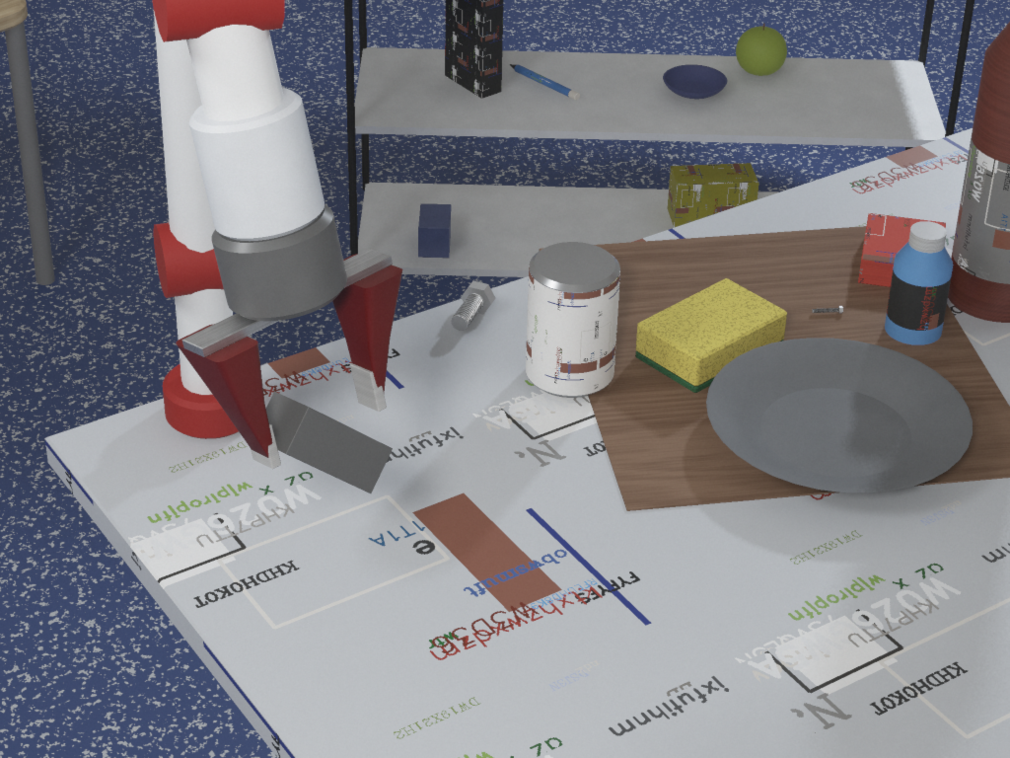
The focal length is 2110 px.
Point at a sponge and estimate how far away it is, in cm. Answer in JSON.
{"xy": [707, 333], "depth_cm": 176.3}
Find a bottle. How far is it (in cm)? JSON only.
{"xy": [919, 286], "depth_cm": 178.5}
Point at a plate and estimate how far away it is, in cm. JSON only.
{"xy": [839, 415], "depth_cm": 172.5}
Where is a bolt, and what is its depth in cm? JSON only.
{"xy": [472, 304], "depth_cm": 182.6}
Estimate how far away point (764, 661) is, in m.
1.489
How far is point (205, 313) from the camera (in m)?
1.636
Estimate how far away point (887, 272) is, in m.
1.885
